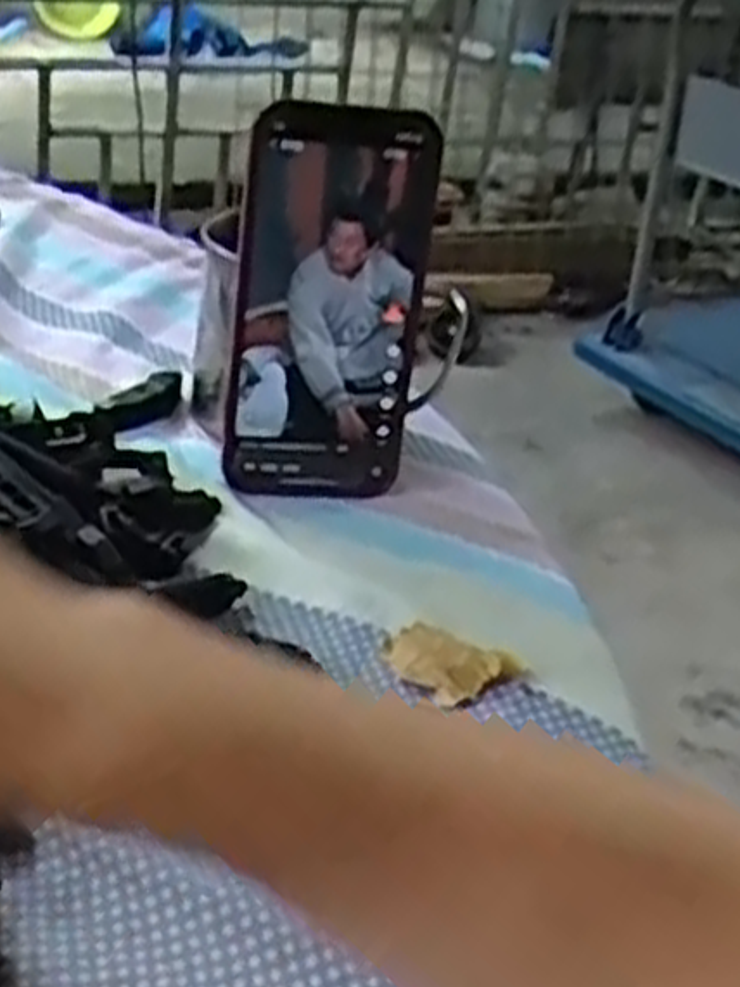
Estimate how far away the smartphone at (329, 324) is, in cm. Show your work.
Edge pixels: (352, 104), (300, 495)
Physical span across the view ~ 15.9 cm
Span in pixels = sqrt((352 - 300)**2 + (495 - 104)**2) = 394 px
Focal length ~ 1350 px
Depth = focal length * physical span / span in pixels = 1350 * 15.9 / 394 = 54.5 cm
